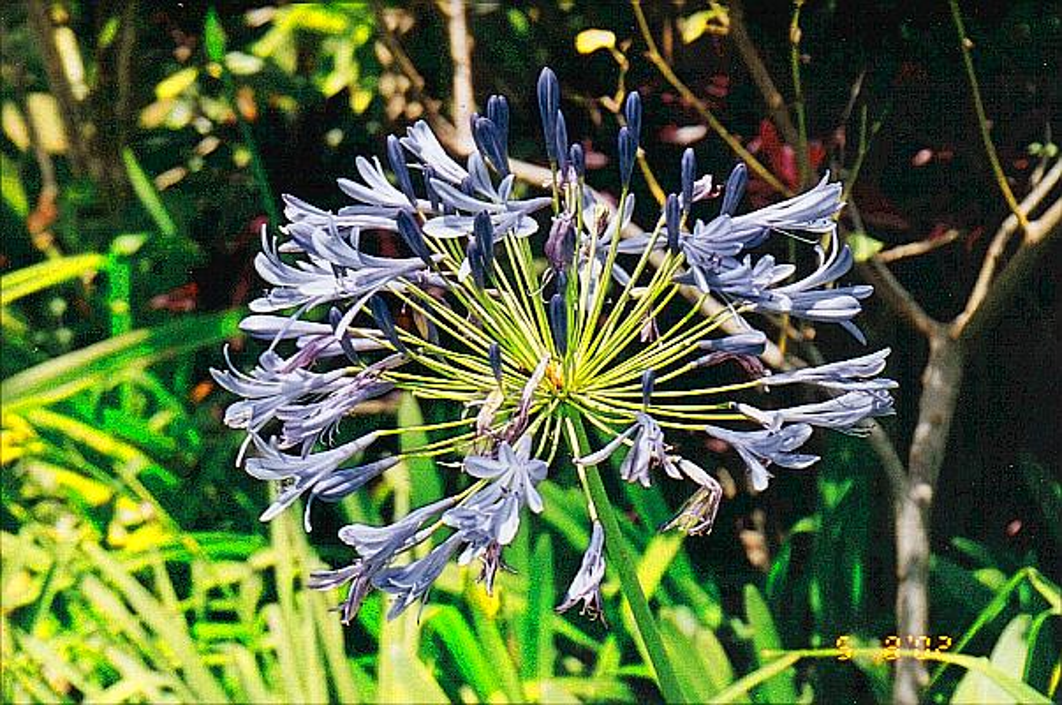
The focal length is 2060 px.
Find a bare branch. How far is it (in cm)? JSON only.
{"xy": [916, 247], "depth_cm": 99.6}
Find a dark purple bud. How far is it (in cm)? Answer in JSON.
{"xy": [548, 110], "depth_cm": 58.2}
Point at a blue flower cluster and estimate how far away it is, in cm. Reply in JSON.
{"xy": [531, 344], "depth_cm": 59.4}
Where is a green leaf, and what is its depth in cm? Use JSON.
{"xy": [539, 614], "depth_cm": 97.6}
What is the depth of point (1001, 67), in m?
1.01
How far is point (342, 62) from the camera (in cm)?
114.1
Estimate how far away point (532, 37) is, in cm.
112.0
